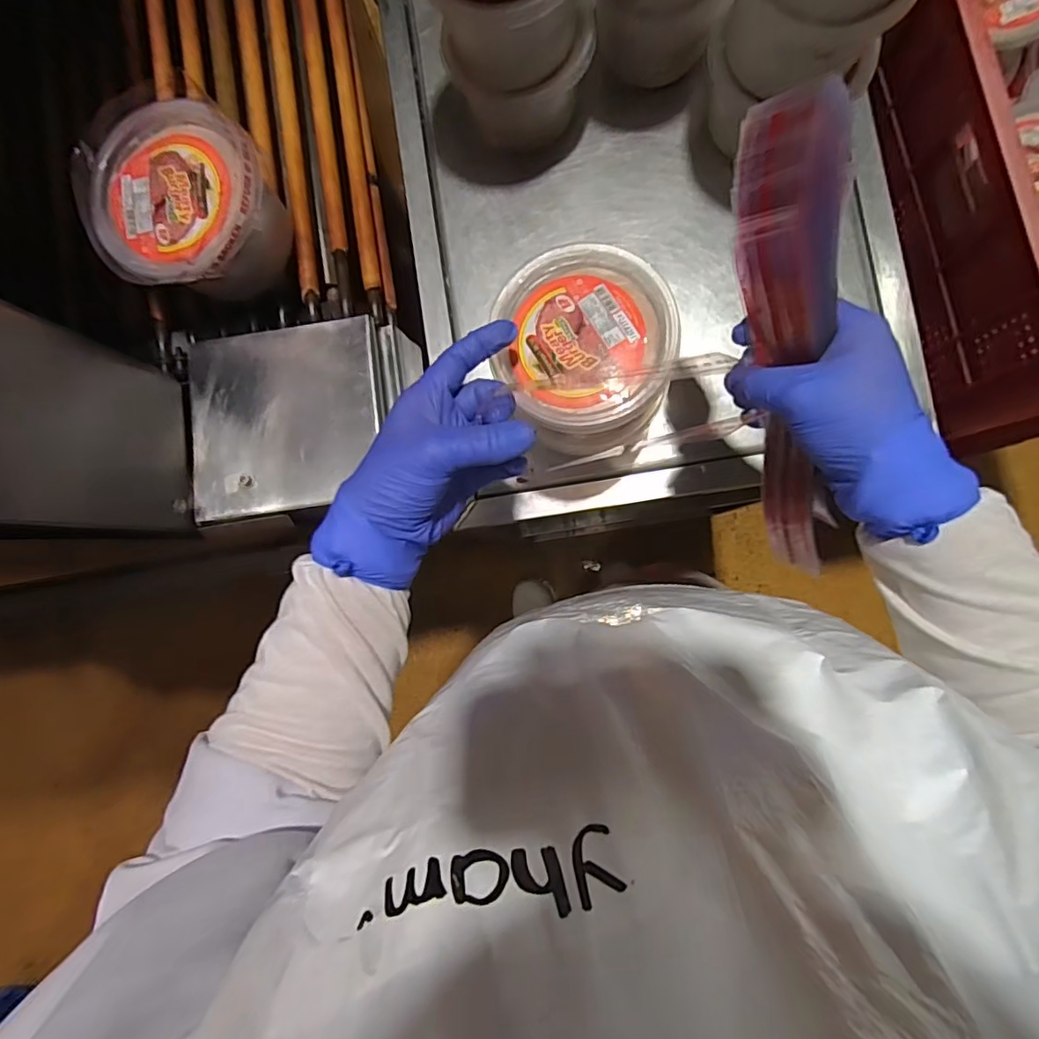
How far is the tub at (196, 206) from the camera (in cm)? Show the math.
Endpoints: (76, 204), (283, 204)
True span ≈ 15.2 cm
Span in the image = 283 − 76 = 207 px
Focal length ≈ 560 px
Distance = focal length × true span ÷ span in the image = 560 × 15.2 ÷ 207 = 41.1 cm
